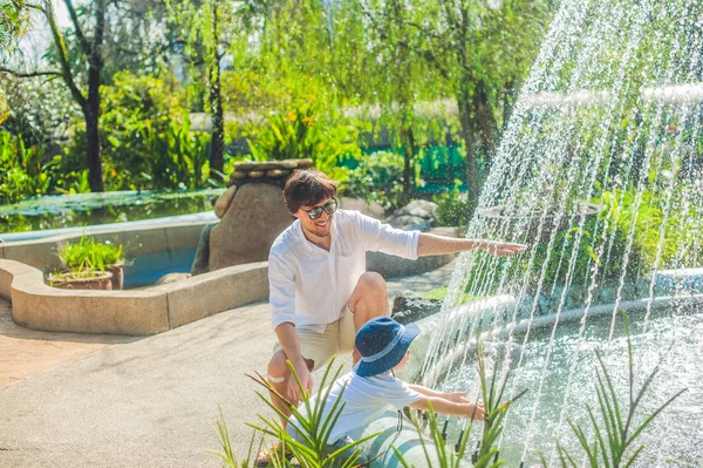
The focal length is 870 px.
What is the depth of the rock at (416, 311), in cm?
535.9
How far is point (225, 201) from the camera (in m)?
8.953
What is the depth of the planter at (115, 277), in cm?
807.0
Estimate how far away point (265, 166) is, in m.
8.922
